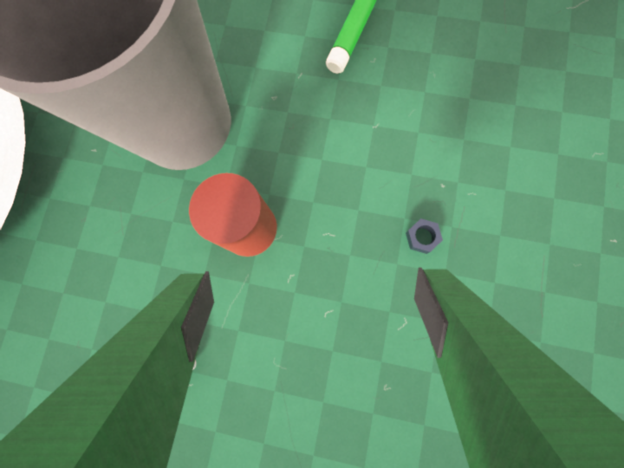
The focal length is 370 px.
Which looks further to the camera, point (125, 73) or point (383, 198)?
point (383, 198)

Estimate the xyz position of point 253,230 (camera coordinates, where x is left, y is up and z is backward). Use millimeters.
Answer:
(21, 1, -132)

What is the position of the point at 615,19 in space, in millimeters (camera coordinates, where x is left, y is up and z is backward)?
(-145, 102, -176)

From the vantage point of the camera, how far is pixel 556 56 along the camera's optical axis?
0.572 feet

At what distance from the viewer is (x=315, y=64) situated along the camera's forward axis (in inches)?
7.14

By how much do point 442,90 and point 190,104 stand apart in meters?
0.116

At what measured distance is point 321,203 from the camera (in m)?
0.169

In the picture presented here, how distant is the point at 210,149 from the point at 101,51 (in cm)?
5.6

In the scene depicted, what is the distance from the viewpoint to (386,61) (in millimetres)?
179

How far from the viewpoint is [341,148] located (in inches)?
6.80

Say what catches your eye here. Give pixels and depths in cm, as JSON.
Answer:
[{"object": "cup", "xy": [129, 93], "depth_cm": 10.3}, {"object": "nut", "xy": [431, 229], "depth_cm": 15.9}, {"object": "cylinder", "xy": [232, 215], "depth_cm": 13.1}]

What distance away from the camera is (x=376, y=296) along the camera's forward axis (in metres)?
0.160

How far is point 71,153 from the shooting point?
18.1cm

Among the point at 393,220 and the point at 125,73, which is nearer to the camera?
the point at 125,73

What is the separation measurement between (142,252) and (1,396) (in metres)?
0.086

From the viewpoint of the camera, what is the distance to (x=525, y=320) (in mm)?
154

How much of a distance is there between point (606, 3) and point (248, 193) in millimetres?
196
